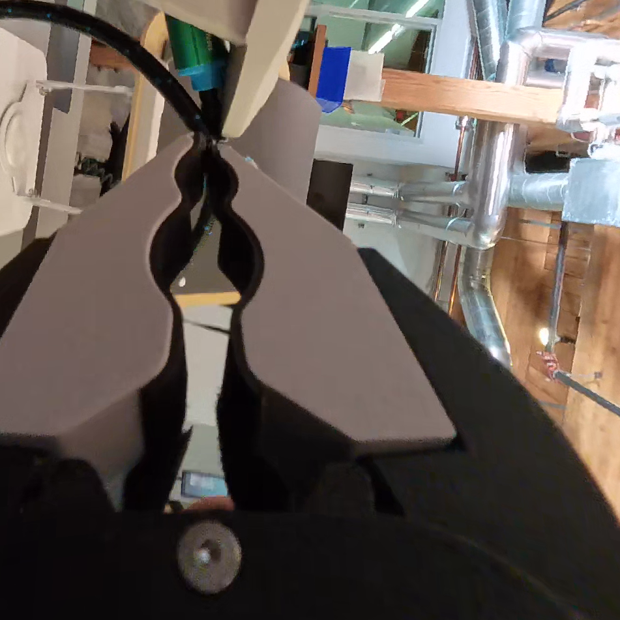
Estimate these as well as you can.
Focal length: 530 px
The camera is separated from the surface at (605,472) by 3.65 meters.
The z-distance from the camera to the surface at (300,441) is 0.07 meters.
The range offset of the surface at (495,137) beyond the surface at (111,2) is 0.65 meters.
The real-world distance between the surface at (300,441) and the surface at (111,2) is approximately 3.41 meters.
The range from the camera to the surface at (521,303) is 4.68 meters.
